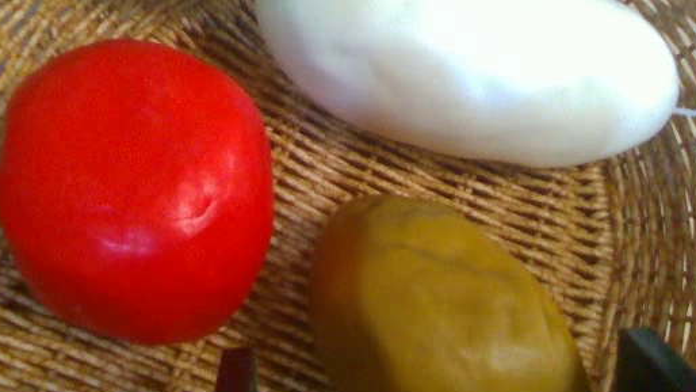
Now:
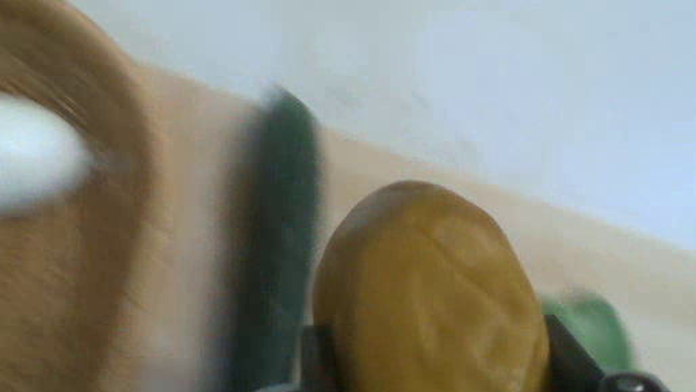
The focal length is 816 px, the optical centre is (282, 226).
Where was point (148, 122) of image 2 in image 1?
out of view
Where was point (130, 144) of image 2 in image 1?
out of view
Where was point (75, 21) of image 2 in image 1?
out of view
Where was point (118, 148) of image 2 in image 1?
out of view
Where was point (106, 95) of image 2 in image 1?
out of view
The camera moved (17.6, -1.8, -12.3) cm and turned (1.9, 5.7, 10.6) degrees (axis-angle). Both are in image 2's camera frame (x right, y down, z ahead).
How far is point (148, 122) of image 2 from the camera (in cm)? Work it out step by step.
In image 1: out of view, so can't triangulate
Depth: about 36.2 cm
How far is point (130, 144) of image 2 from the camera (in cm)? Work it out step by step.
In image 1: out of view, so can't triangulate
Depth: about 37.3 cm
